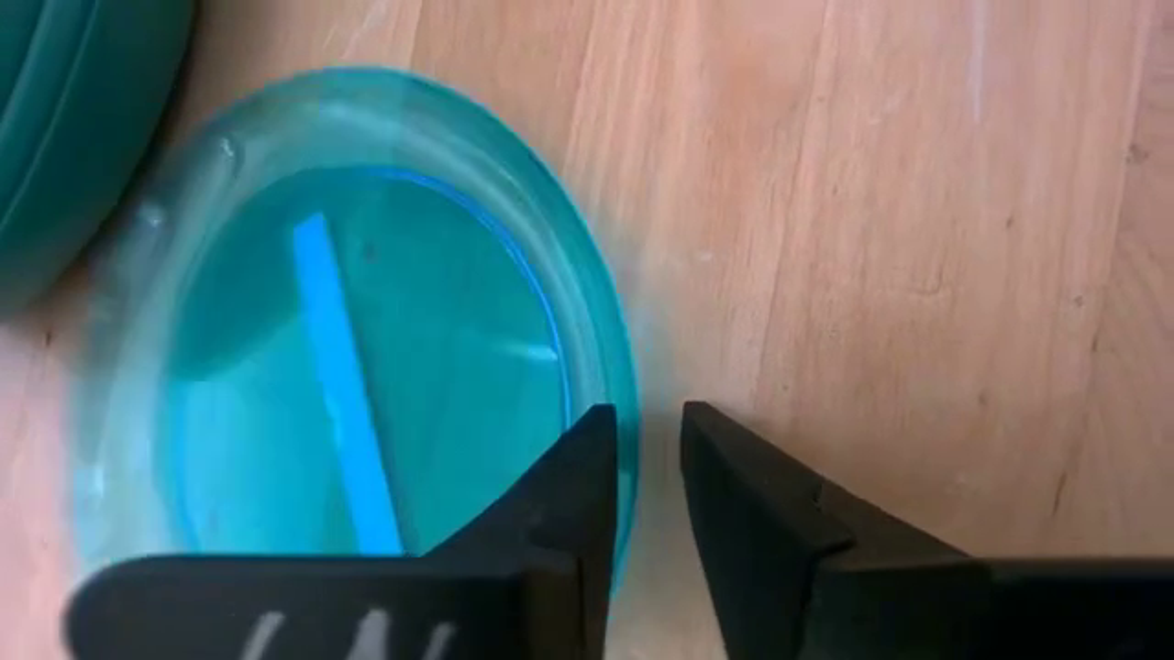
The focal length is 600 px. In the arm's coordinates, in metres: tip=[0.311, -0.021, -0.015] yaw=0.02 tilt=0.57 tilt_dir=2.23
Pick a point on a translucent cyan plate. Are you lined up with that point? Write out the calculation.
Translucent cyan plate: at (356, 292)
Going straight down, the gripper lands at: (648, 439)
Error right in the picture ~ -0.068 m
Error up in the picture ~ 0.031 m
Picture right, in the arm's axes = (cos(yaw), sin(yaw)) = (cos(0.02), sin(0.02)) = (1.000, 0.020)
Picture up, in the arm's axes = (-sin(yaw), cos(yaw)) = (-0.020, 1.000)
Move = error right * picture right + error up * picture up = -0.068 * (1.000, 0.020) + 0.031 * (-0.020, 1.000) = (-0.069, 0.030) m
New position = tip + move = (0.311, -0.021) + (-0.069, 0.030) = (0.242, 0.009) m
Length of the move = sqrt((-0.069)**2 + 0.030**2) = 0.075 m
Lined up (within 0.02 m)? 0.075 >= 0.02, so no
